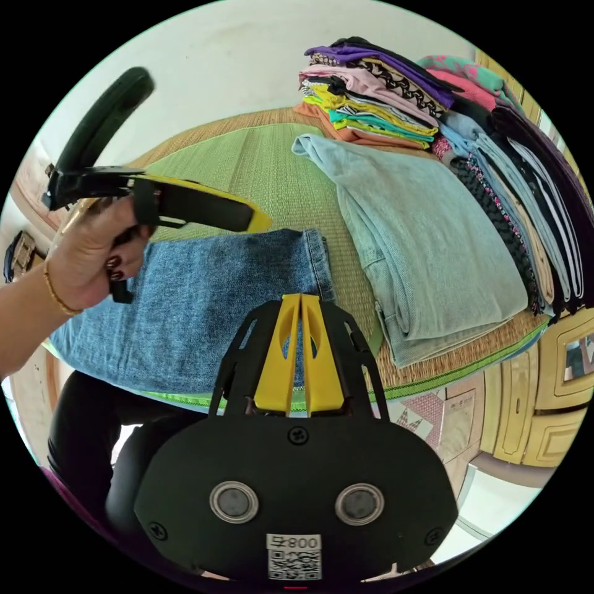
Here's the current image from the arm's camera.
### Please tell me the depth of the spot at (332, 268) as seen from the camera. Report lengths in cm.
Approximately 27.4 centimeters

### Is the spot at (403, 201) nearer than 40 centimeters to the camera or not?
Yes

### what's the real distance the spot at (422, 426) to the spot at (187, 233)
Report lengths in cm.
Approximately 142.9 centimeters

